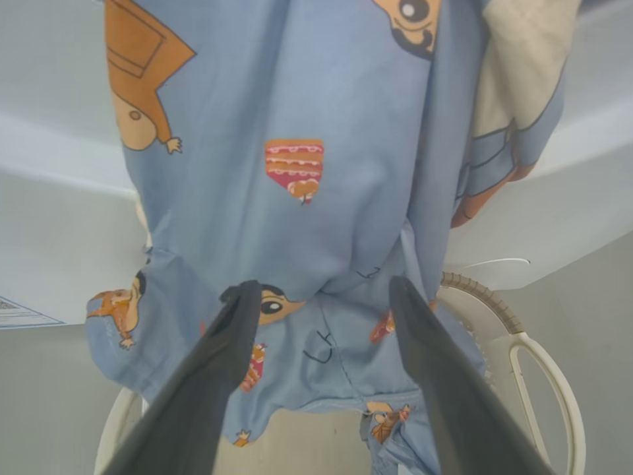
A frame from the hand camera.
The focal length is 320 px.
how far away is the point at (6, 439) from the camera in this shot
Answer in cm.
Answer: 29.7 centimeters.
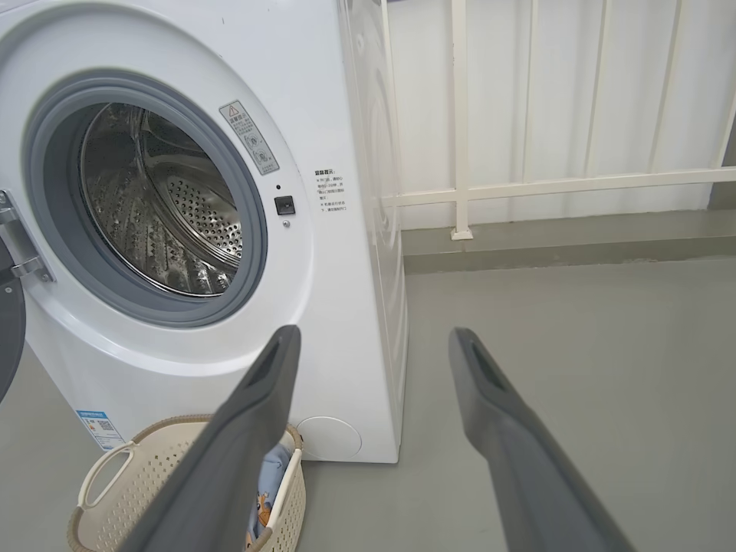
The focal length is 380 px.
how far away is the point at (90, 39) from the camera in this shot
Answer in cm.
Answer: 37.7 centimeters.
